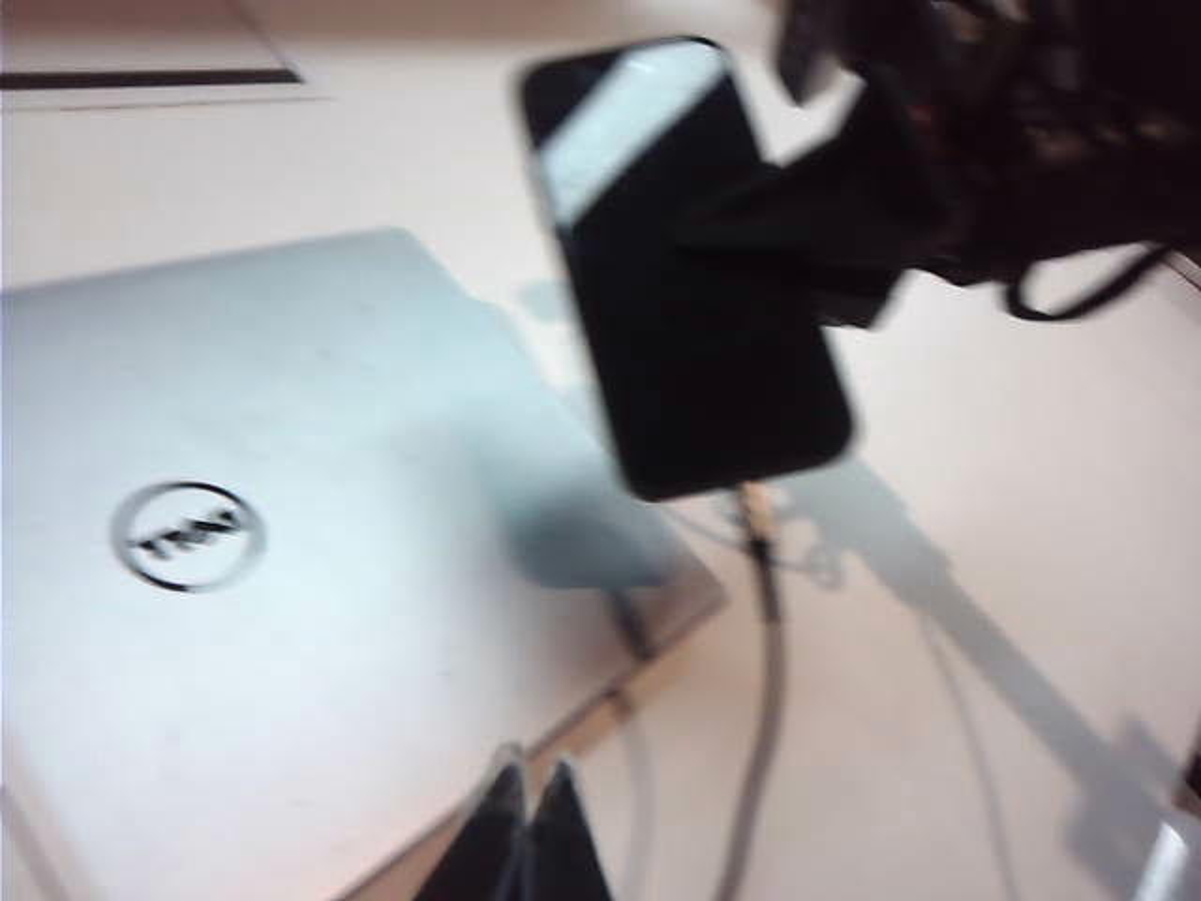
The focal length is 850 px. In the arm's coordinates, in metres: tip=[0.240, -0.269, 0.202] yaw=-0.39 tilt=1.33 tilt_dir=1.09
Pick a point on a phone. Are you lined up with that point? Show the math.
Phone: at (710, 355)
Spot straight below the gripper: below the picture
Offset right in the picture ≈ 0.060 m
Offset up in the picture ≈ 0.177 m
Picture right, in the arm's axes = (cos(yaw), sin(yaw)) = (cos(-0.39), sin(-0.39)) = (0.925, -0.380)
Picture up, in the arm's axes = (-sin(yaw), cos(yaw)) = (0.380, 0.925)
Move = offset right · picture right + offset up · picture up = 0.060 · (0.925, -0.380) + 0.177 · (0.380, 0.925) = (0.123, 0.141) m
Goal = tip + move = (0.240, -0.269) + (0.123, 0.141) = (0.363, -0.128) m
Length of the move = √(0.123² + 0.141²) = 0.187 m
Lined up (within 0.02 m)? 0.187 ≥ 0.02, so no
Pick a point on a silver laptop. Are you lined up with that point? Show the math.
Silver laptop: at (323, 554)
Spot straight below the gripper: below the picture
Offset right in the picture ≈ -0.038 m
Offset up in the picture ≈ 0.136 m
Picture right, in the arm's axes = (cos(yaw), sin(yaw)) = (cos(-0.39), sin(-0.39)) = (0.925, -0.380)
Picture up, in the arm's axes = (-sin(yaw), cos(yaw)) = (0.380, 0.925)
Move = offset right · picture right + offset up · picture up = -0.038 · (0.925, -0.380) + 0.136 · (0.380, 0.925) = (0.017, 0.140) m
Goal = tip + move = (0.240, -0.269) + (0.017, 0.140) = (0.257, -0.129) m
Length of the move = √(0.017² + 0.140²) = 0.141 m
Lined up (within 0.02 m)? 0.141 ≥ 0.02, so no
